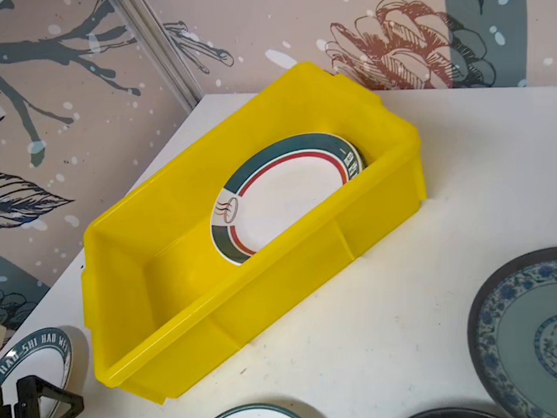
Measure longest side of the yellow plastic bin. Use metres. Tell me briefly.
Around 0.361 metres long.
